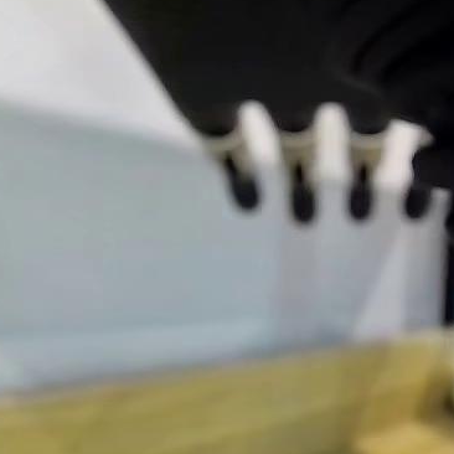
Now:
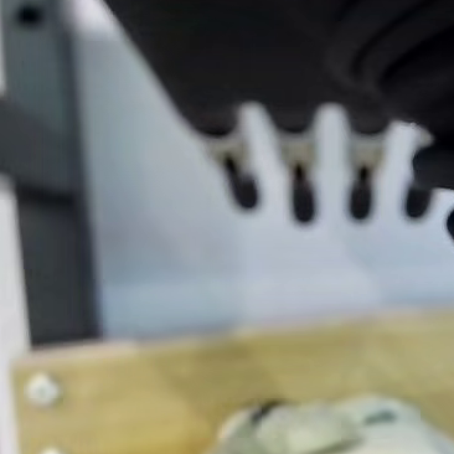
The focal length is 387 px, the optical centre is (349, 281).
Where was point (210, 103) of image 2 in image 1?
on the gripper
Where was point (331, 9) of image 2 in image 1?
on the gripper
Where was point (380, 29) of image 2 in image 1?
on the gripper
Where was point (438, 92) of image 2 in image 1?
on the gripper
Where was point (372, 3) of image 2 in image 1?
on the gripper
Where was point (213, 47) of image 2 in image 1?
on the gripper
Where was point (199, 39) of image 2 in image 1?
on the gripper
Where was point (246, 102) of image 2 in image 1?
on the gripper
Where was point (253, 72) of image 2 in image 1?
on the gripper
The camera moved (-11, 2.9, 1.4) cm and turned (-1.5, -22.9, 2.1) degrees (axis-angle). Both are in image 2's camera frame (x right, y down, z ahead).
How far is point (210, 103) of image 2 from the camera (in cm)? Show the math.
Match in image 1: it moves with the camera, so can't triangulate
Depth ≈ 9.6 cm
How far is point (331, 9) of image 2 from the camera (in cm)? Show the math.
Match in image 1: it moves with the camera, so can't triangulate
Depth ≈ 6.0 cm
